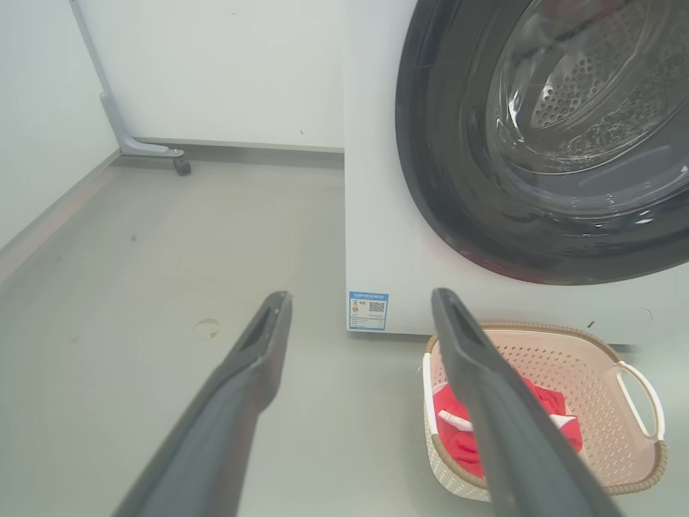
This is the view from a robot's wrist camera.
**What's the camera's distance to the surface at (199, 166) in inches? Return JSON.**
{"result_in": 49.7}

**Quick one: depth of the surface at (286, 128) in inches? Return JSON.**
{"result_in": 45.1}

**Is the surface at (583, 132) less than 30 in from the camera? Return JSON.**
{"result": true}

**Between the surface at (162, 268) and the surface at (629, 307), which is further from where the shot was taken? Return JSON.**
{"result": "surface at (162, 268)"}

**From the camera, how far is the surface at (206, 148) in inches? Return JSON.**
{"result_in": 50.7}

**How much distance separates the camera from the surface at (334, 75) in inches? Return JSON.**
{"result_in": 39.2}

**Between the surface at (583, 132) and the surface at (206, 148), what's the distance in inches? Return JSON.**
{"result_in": 46.8}

